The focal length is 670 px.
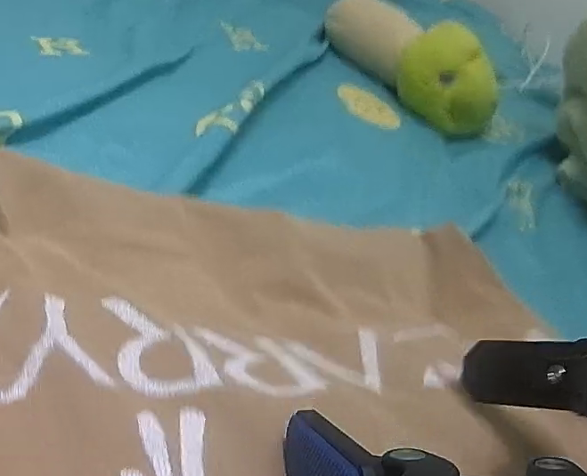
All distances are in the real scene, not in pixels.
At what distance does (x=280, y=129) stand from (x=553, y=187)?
0.301m

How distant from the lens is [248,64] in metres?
0.573

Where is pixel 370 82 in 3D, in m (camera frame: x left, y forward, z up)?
(-0.083, 0.664, 0.157)

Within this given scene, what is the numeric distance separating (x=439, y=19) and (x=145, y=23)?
2.003 ft

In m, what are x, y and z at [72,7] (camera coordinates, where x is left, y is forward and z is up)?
(0.197, 0.568, 0.218)

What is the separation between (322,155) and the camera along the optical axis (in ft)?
1.547

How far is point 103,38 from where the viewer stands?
0.539 metres

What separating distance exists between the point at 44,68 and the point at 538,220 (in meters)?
0.421

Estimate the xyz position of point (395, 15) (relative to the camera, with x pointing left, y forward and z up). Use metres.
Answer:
(-0.116, 0.669, 0.231)

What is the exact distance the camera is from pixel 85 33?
21.14 inches

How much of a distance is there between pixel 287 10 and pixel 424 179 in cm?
33.1

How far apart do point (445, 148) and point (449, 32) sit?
0.422ft

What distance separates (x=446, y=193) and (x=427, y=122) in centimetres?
15.9

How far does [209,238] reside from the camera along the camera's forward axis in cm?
26.1

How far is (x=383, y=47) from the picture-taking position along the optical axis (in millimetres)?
652

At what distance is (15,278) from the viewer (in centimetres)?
20.2

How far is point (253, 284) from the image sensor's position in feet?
0.813

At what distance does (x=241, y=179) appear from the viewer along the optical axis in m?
0.409
